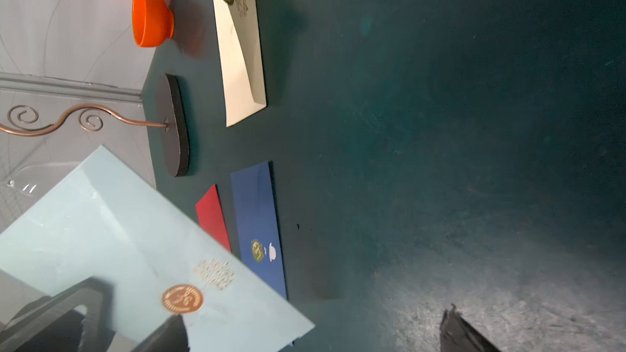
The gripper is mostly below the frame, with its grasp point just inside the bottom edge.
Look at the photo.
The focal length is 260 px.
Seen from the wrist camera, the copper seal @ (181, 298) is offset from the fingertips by 10.0 cm to the left.
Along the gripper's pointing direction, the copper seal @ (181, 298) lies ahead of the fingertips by 8.0 cm.
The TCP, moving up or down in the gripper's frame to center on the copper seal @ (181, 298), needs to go 7.7 cm down.
